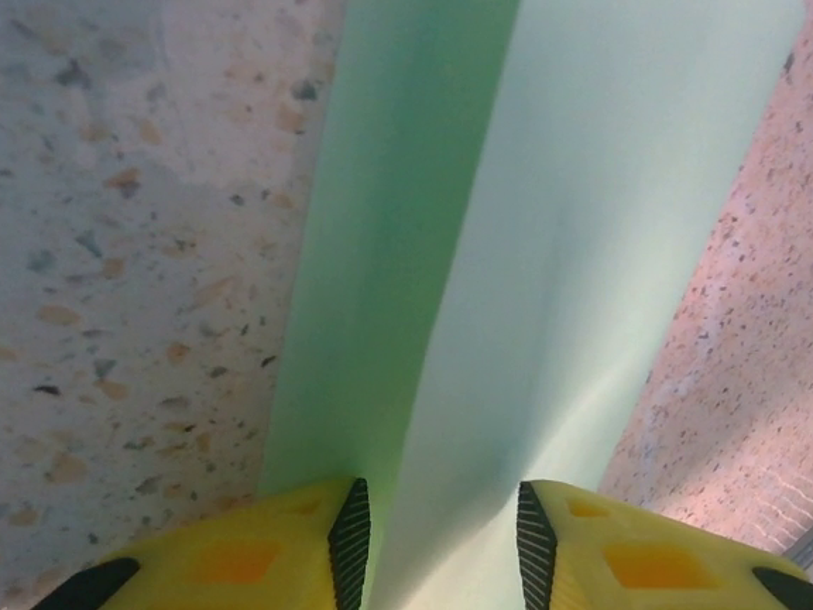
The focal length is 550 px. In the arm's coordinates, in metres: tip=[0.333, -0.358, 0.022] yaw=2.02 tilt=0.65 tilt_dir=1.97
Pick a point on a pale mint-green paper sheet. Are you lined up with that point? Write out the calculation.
Pale mint-green paper sheet: at (641, 69)
Going straight down, the gripper lands at: (412, 469)
Offset right in the picture ≈ 0.047 m
Offset up in the picture ≈ 0.065 m
Picture right, in the arm's axes = (cos(yaw), sin(yaw)) = (cos(2.02), sin(2.02)) = (-0.434, 0.901)
Picture up, in the arm's axes = (-sin(yaw), cos(yaw)) = (-0.901, -0.434)
Move = offset right × picture right + offset up × picture up = 0.047 × (-0.434, 0.901) + 0.065 × (-0.901, -0.434) = (-0.079, 0.014) m
Goal = tip + move = (0.333, -0.358) + (-0.079, 0.014) = (0.254, -0.344) m
Distance to move = √((-0.079)² + 0.014²) = 0.080 m
Lined up (within 0.02 m)? 0.080 ≥ 0.02, so no
